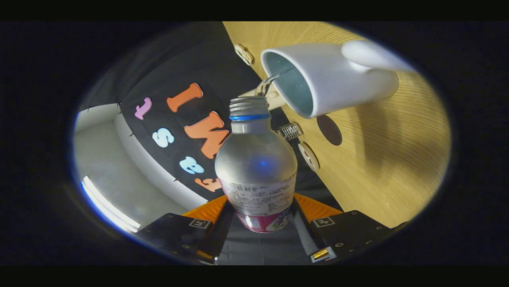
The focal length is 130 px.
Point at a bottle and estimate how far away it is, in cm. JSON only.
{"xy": [255, 156], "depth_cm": 8.4}
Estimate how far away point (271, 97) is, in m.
0.42
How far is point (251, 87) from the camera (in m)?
0.63
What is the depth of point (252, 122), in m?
0.09
